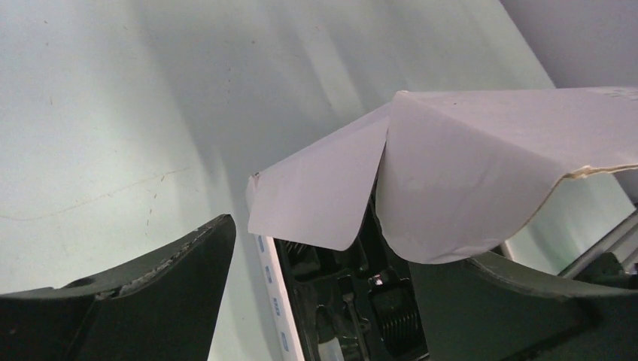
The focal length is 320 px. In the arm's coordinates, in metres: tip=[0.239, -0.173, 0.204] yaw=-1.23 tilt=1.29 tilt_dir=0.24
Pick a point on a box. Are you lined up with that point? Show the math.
Box: at (463, 157)
Spot straight below the gripper: (251, 273)
Error right in the image ≈ 0.017 m
Error up in the image ≈ -0.001 m
Image right, in the arm's axes = (cos(yaw), sin(yaw)) = (cos(-1.23), sin(-1.23)) = (0.334, -0.942)
Image up, in the arm's axes = (-sin(yaw), cos(yaw)) = (0.942, 0.334)
Move = error right · image right + error up · image up = 0.017 · (0.334, -0.942) + (-0.001) · (0.942, 0.334) = (0.005, -0.016) m
Target = tip + move = (0.239, -0.173) + (0.005, -0.016) = (0.244, -0.189) m
Length of the move = √(0.005² + (-0.016)²) = 0.017 m
Lined up (within 0.02 m)? 0.017 < 0.02, so yes
